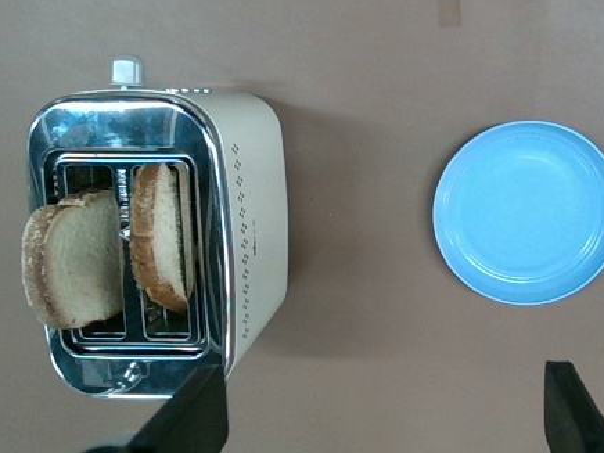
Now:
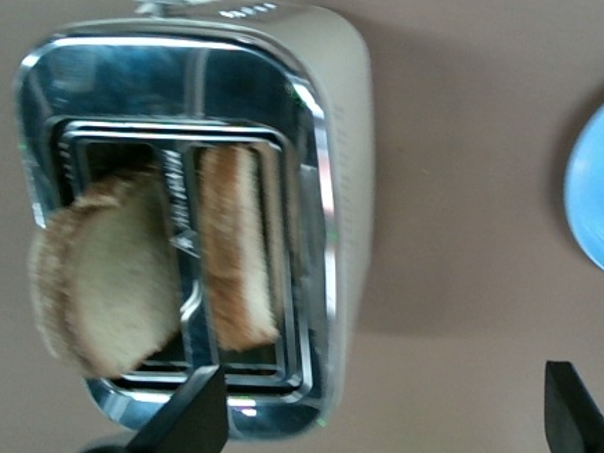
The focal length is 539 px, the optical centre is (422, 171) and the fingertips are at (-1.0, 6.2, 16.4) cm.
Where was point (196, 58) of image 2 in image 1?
[139, 110]
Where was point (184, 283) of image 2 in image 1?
[125, 265]
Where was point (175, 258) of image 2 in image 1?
[121, 251]
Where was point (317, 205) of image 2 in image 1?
[214, 204]
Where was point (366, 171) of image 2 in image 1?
[277, 206]
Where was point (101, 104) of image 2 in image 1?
[80, 140]
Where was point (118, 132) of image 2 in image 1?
[89, 159]
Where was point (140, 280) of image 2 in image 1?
[95, 262]
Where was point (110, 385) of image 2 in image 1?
[67, 350]
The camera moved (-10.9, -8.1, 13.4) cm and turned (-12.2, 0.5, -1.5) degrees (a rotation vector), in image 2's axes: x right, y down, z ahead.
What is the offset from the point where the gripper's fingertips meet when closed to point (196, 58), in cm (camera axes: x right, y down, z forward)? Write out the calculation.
Same point in image 1: (139, 110)
Lens distortion: small
Without the rotation = (139, 110) rotated by (12.2, -0.5, 1.5) degrees = (122, -20)
Parallax in y = -20 - 58 = -78 px
Pixels from centre = -20 - 171 = -191 px
Depth = (focal length * move down - pixels from centre * move ahead) / parallax = (539 * (-8.1) - (-191) * 13.4) / (-78) = (-4365.9 - (-2559.4)) / (-78) = -1806.5 / (-78) = 23.2 cm
Right of the camera = (x - centre x) * depth / focal length = (196 - 422) * 23.2 / 539 = -9.7 cm
Down from the camera = (y - centre y) * depth / focal length = (58 - 171) * 23.2 / 539 = -4.9 cm
From the fingertips = (right, down, depth) - fingertips = (-9.7, -4.9, 23.2) - (-1.0, 6.2, 16.4) = (-8.7, -11.1, 6.8) cm
Between the fingers? no
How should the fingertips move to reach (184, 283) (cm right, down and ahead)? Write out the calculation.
Same point in image 1: (125, 265)
Lens distortion: small
Without the rotation = (125, 265) rotated by (12.2, -0.5, 1.5) degrees = (122, 142)
Parallax in y = 142 - 283 = -141 px
Pixels from centre = 142 - 171 = -29 px
Depth = (focal length * move down - pixels from centre * move ahead) / parallax = (539 * (-8.1) - (-29) * 13.4) / (-141) = (-4365.9 - (-388.6)) / (-141) = -3977.3 / (-141) = 28.2 cm
Right of the camera ≈ -12.6 cm
Down from the camera ≈ 5.9 cm
From the fingertips = (right, down, depth) - fingertips = (-12.6, 5.9, 28.2) - (-1.0, 6.2, 16.4) = (-11.6, -0.3, 11.8) cm
Between the fingers? no
